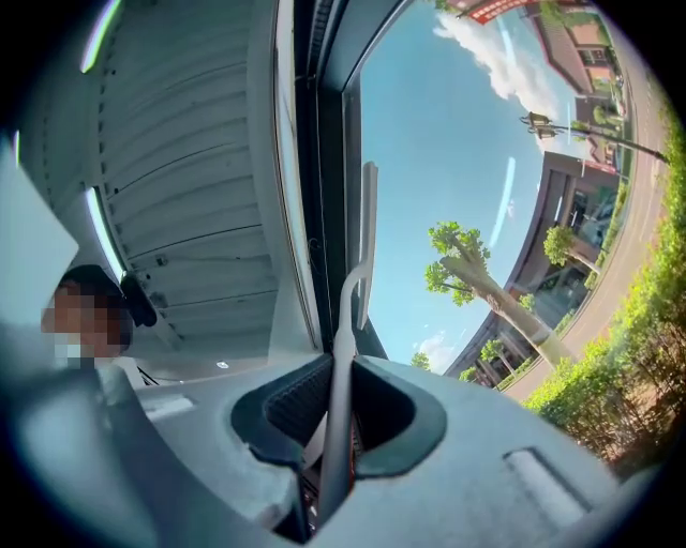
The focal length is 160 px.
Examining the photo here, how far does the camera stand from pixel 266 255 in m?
1.379

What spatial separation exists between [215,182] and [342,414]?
157.1 centimetres

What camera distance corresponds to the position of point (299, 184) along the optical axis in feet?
1.064

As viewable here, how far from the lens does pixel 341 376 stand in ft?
0.308

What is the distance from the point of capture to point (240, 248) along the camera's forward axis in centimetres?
128.7

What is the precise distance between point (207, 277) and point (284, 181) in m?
1.629

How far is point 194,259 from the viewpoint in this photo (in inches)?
47.23

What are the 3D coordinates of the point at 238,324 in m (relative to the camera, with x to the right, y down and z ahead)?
(-1.267, 0.593, 1.679)

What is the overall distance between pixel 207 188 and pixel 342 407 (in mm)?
1602

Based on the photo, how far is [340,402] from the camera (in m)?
0.084

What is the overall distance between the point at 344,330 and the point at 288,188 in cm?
31.4

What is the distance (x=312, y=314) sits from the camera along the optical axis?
50.1 centimetres

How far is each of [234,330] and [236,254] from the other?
102.7 cm

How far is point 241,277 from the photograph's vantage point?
1.423 meters

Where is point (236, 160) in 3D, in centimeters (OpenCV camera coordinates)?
(-82.2, -87.1, 93.3)

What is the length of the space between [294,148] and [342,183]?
0.133 metres

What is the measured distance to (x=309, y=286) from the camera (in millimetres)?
451

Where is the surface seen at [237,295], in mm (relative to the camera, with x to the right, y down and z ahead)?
(-1126, 219, 1506)
